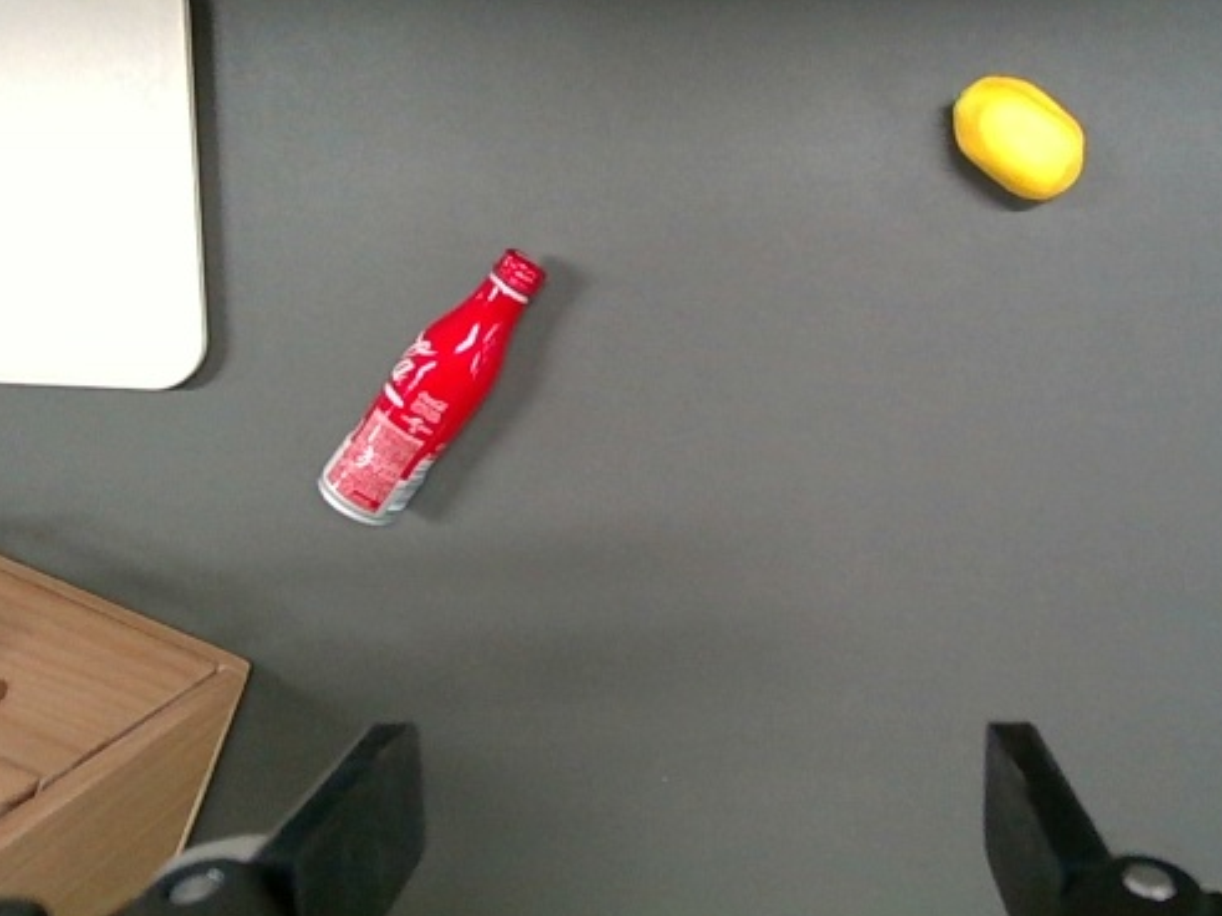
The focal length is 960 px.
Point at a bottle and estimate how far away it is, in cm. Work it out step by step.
Position in the image: (446, 372)
Opposite edges: (343, 511), (530, 260)
Span in the image = √((530 − 343)² + (511 − 260)²) = 313 px
Real span ≈ 18.8 cm
Depth = focal length × real span ÷ span in the image = 960 × 18.8 ÷ 313 = 57.7 cm
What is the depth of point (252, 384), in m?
0.61
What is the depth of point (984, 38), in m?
0.57
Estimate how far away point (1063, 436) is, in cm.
60.4
